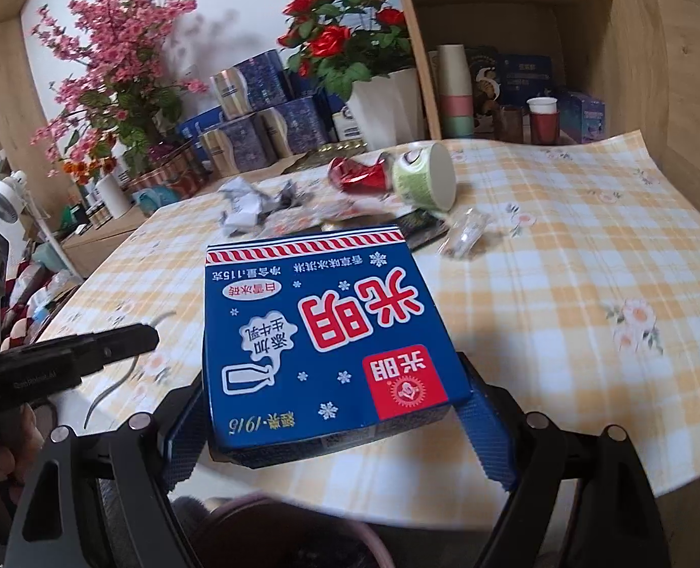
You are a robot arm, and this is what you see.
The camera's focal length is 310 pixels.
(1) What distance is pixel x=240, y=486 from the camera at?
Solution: 0.174 metres
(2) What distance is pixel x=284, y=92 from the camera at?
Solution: 0.716 metres
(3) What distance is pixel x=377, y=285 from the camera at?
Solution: 0.119 metres
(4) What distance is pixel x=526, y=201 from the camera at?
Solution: 0.343 metres
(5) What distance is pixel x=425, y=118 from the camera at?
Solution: 0.575 metres
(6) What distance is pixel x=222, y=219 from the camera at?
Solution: 0.463 metres
